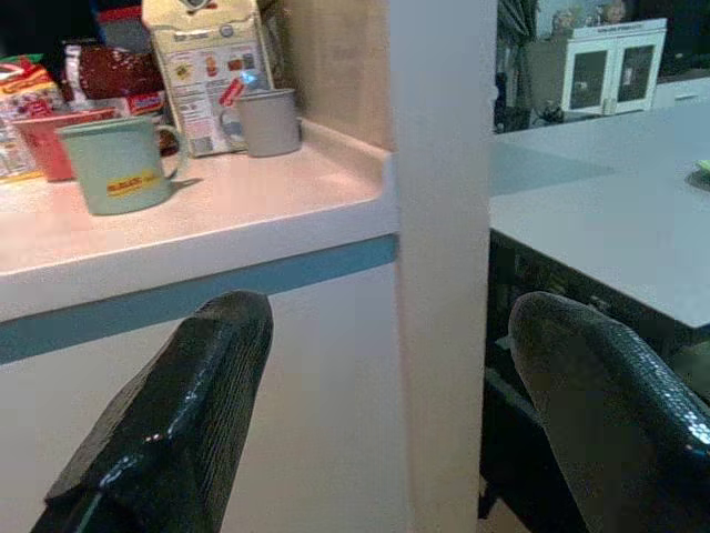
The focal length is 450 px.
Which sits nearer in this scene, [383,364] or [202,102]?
[383,364]

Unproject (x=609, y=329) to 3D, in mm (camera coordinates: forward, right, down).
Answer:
(74, 41, 11)

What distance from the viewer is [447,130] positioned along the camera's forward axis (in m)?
0.375

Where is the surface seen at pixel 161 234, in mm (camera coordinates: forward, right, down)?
(356, -157, -24)

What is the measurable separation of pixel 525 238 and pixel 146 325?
1.243ft

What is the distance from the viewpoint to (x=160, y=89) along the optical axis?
695 millimetres

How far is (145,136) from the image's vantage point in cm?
41.8

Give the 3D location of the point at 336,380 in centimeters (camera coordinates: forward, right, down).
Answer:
(46.4, -2.4, 11.8)

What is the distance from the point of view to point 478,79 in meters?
0.363

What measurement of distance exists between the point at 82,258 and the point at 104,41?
0.543 metres

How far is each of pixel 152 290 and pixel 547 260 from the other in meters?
0.360

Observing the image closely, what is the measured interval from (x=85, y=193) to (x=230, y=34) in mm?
316

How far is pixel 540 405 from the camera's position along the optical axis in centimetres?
9.0

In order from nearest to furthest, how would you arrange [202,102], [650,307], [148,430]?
[148,430], [650,307], [202,102]

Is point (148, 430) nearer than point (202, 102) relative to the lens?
Yes

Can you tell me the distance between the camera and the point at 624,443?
0.212 ft

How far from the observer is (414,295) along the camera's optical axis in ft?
1.441

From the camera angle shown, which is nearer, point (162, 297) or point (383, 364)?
point (162, 297)

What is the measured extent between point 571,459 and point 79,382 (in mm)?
409

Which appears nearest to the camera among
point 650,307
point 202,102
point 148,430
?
point 148,430

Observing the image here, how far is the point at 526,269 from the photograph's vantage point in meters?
0.514

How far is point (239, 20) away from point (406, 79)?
371mm

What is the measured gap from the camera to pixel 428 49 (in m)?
0.342
